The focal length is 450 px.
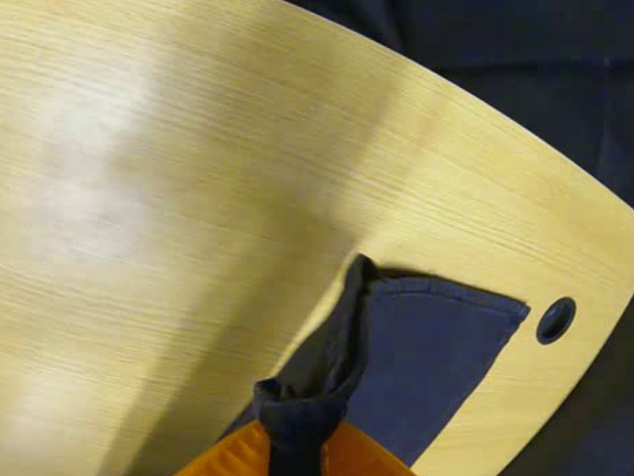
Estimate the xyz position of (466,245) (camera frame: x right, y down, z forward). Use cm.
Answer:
(11.0, 0.6, 30.8)

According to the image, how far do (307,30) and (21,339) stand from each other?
10.97 inches

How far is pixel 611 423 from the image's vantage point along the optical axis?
0.377 m

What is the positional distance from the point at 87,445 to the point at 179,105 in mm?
295

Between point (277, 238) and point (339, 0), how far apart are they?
0.737 meters

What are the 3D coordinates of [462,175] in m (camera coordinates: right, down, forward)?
(0.099, -0.048, 0.284)

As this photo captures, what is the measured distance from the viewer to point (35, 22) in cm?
17.1

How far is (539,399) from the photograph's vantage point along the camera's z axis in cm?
43.7

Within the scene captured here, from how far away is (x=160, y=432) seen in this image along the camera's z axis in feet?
0.962

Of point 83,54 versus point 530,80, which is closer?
point 83,54

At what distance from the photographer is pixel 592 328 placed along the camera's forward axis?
41.5 cm

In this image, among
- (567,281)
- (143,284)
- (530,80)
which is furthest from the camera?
(530,80)

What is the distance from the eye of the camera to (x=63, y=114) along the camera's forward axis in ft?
0.647

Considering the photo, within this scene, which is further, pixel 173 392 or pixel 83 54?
pixel 173 392

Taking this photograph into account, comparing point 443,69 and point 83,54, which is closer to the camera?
point 83,54

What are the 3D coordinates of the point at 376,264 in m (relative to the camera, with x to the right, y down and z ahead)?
(0.040, 0.020, 0.291)

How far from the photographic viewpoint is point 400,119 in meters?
0.255

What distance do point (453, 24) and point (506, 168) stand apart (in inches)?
18.96

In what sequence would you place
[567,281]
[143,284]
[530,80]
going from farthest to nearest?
[530,80]
[567,281]
[143,284]

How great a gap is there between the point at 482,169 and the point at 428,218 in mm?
55

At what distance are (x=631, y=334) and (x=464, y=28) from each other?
0.569 metres

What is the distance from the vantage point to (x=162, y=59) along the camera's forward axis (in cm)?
20.3

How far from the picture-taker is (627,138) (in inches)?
19.54
